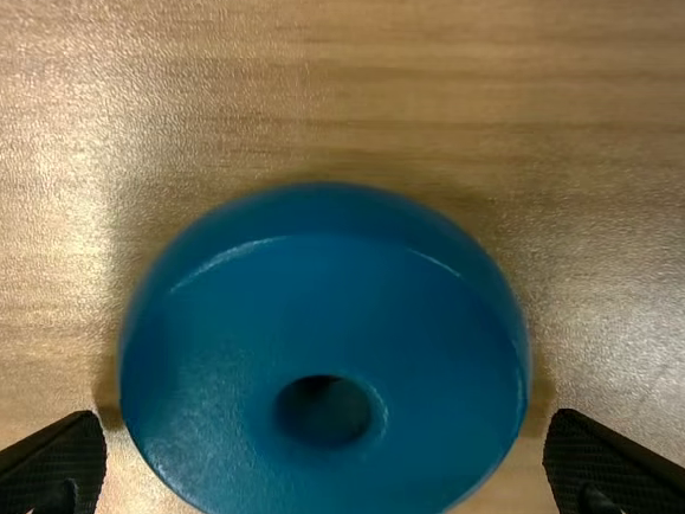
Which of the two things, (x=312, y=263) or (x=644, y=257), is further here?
(x=644, y=257)

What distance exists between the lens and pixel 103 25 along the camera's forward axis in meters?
0.065

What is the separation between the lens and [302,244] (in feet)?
0.200

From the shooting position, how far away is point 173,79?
0.223 feet

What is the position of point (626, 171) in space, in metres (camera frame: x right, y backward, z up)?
(0.046, -0.076, 0.014)

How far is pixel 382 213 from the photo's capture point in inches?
2.56

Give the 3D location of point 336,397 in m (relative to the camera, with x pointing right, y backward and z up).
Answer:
(-0.001, -0.079, -0.024)

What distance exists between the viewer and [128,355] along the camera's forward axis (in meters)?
0.068

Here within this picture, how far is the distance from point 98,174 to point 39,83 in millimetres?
15

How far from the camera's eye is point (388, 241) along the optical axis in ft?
0.204

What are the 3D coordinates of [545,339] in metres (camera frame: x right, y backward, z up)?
(0.039, -0.090, -0.016)

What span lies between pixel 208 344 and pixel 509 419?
49mm

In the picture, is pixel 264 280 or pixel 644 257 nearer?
pixel 264 280

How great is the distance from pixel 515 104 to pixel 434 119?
0.48 inches

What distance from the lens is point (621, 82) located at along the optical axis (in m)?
0.070

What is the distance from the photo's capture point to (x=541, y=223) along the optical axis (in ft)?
0.261

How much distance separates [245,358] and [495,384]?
0.127 feet

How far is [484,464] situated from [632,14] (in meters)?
0.072

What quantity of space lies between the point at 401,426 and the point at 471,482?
18mm

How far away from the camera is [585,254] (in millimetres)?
82
